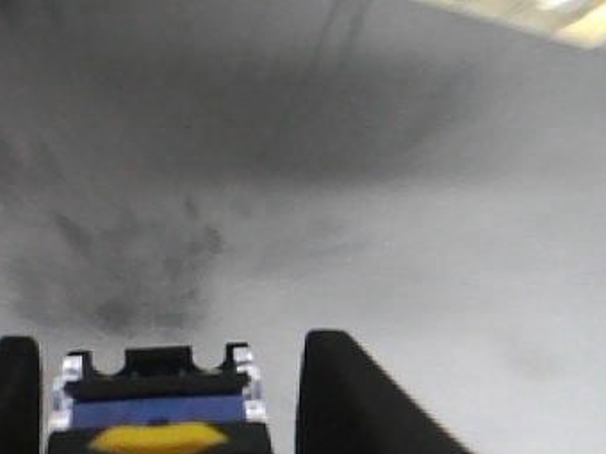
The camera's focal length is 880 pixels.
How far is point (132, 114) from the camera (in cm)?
20.4
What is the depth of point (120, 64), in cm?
20.4
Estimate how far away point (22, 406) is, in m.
0.101
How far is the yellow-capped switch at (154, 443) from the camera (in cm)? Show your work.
True size ≈ 1.5 cm
Endpoints: (91, 446), (227, 440)
Size in the image = sqrt((227 - 91)^2 + (446 - 440)^2) = 136 px
Distance from the camera = focal length * true size / size in the image = 880 * 1.5 / 136 = 9.7 cm
